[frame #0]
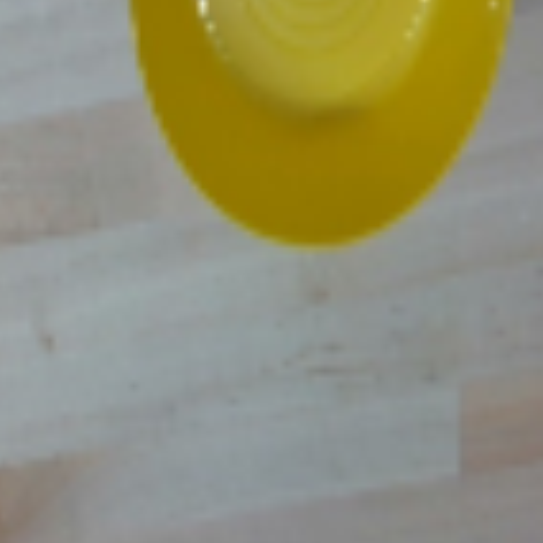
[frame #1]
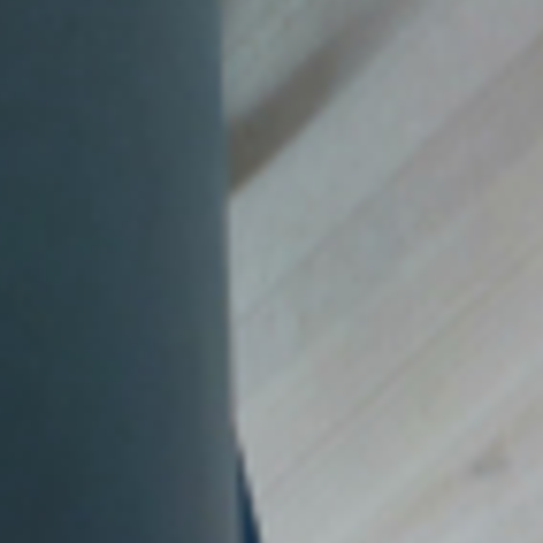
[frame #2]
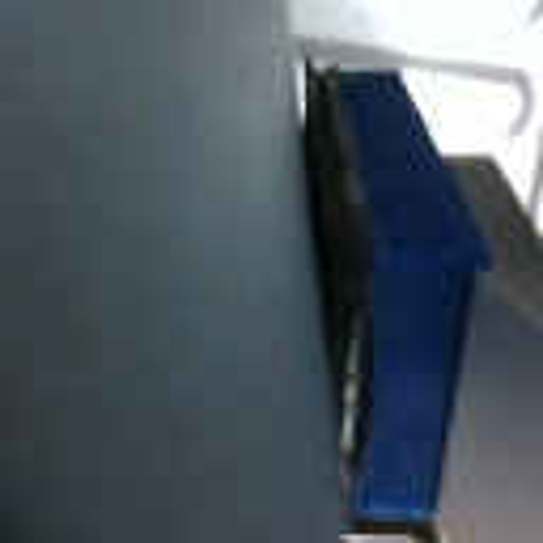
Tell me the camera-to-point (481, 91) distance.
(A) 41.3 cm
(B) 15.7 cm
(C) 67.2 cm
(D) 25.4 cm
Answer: D
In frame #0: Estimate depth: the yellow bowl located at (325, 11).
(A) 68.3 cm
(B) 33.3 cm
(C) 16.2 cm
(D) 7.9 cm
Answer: B
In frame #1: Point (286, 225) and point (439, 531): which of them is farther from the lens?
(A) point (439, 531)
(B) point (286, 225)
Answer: A
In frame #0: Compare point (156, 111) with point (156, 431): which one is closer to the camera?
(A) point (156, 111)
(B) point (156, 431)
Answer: A
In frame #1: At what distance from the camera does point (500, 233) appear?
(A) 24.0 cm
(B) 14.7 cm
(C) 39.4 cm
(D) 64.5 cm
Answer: B
